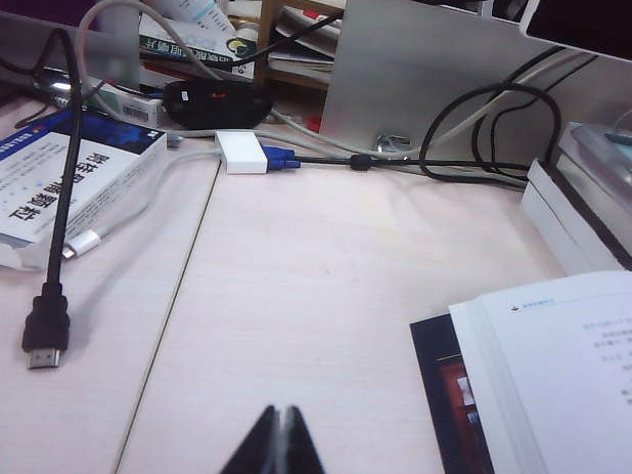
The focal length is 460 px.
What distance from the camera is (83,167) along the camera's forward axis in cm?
35.2

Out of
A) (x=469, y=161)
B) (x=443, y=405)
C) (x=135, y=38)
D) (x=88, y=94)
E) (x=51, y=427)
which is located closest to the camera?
(x=51, y=427)

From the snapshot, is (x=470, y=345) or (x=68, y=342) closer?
(x=68, y=342)

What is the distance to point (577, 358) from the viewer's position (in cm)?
25.2

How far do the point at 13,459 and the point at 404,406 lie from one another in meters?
0.189

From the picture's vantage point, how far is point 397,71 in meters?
0.487

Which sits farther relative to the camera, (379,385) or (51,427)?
(379,385)

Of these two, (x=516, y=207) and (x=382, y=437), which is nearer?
(x=382, y=437)

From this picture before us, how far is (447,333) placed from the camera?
306 millimetres

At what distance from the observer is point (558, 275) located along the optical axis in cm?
40.7

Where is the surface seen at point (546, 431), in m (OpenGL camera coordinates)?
(0.116, -0.097, -0.231)

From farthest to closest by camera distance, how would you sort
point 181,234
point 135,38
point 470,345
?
1. point 135,38
2. point 181,234
3. point 470,345

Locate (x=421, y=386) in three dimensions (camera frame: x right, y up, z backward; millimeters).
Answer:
(63, -89, -276)

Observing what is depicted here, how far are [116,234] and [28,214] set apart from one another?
0.176 ft

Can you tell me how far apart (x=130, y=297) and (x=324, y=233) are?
160 mm

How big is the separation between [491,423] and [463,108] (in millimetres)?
350

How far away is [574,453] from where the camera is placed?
0.714 feet

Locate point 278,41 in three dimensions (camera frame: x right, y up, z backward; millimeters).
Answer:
(-42, 222, -531)

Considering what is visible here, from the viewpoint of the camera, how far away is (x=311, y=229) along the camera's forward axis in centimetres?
38.6

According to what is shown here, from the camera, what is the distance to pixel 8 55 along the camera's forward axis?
0.461 metres

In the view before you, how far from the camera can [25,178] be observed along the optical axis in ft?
1.069

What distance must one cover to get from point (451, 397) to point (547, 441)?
0.178 feet

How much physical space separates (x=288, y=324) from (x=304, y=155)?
24.7 centimetres
